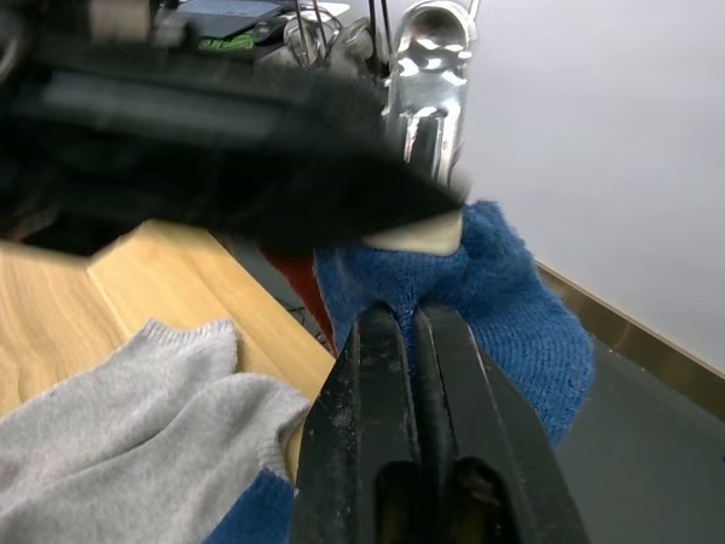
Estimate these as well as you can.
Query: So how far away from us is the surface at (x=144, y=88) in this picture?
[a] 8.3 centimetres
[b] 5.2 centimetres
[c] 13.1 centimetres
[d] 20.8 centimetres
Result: a
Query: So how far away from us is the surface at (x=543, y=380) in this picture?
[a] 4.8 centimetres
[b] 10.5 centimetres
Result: b
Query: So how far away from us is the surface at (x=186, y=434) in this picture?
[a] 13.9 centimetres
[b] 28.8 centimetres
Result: b
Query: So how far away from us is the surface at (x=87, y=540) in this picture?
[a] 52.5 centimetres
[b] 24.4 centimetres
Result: b
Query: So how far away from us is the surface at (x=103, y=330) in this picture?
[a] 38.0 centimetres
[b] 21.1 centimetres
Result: a
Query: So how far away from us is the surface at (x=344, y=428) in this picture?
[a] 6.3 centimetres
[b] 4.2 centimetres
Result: a
